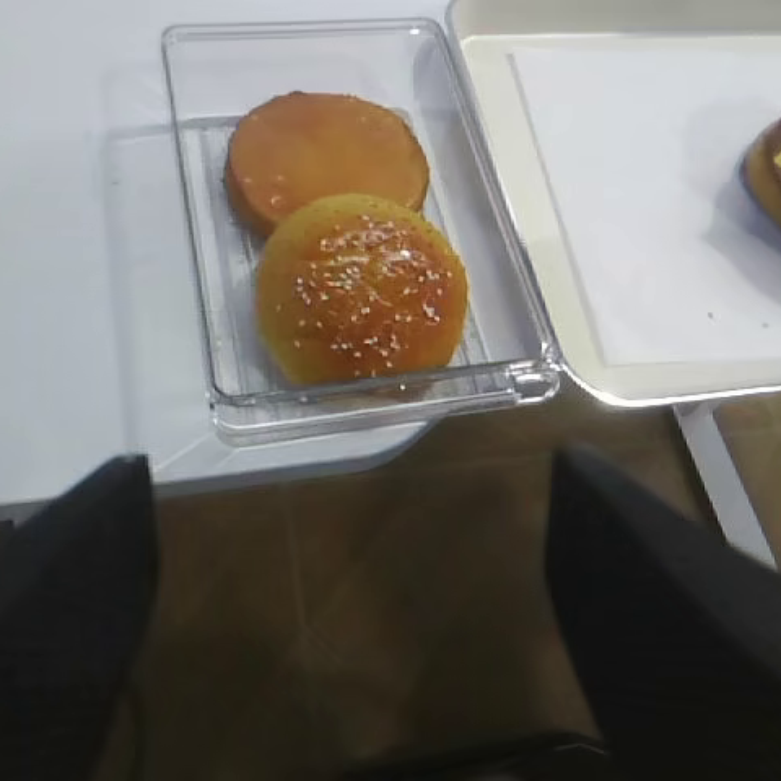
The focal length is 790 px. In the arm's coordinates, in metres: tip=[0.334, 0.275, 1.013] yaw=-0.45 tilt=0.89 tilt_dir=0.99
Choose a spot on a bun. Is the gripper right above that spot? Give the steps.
Bun: pixel (360, 280)
Going straight down, the gripper lands at: (261, 685)
Error right in the picture ≈ 0.030 m
Error up in the picture ≈ 0.144 m
Picture right, in the arm's axes = (cos(yaw), sin(yaw)) = (cos(-0.45), sin(-0.45)) = (0.900, -0.435)
Picture up, in the arm's axes = (-sin(yaw), cos(yaw)) = (0.435, 0.900)
Move = error right × picture right + error up × picture up = 0.030 × (0.900, -0.435) + 0.144 × (0.435, 0.900) = (0.090, 0.117) m
New position = tip + move = (0.334, 0.275) + (0.090, 0.117) = (0.424, 0.392) m
Length of the move = √(0.090² + 0.117²) = 0.148 m
Lined up (within 0.02 m)? 0.148 ≥ 0.02, so no
